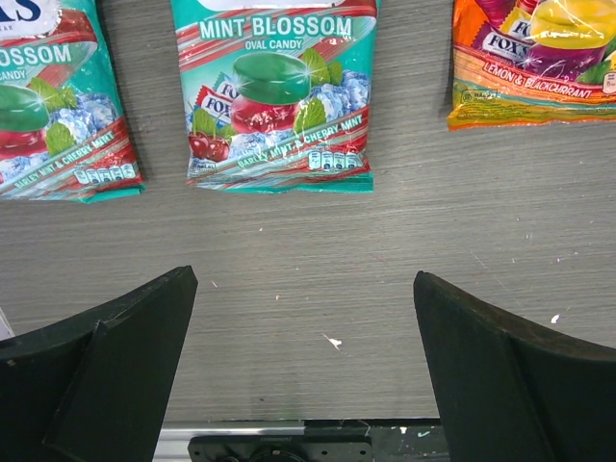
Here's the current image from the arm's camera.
teal Mint Blossom packet visible? Write 1 for yes and 0 for no. Answer: 1
I'm trying to tell which is farther from the camera, the point at (x=53, y=250) or the orange packet. It may not be in the frame, in which case answer "not visible". Answer: the point at (x=53, y=250)
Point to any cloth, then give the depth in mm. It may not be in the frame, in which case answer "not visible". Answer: not visible
How far back from the lens is the point at (x=270, y=444)? Answer in mm. Answer: Roughly 397 millimeters.
Estimate how far from the lens the point at (x=408, y=333) is. Answer in mm. Answer: Roughly 337 millimeters from the viewpoint.
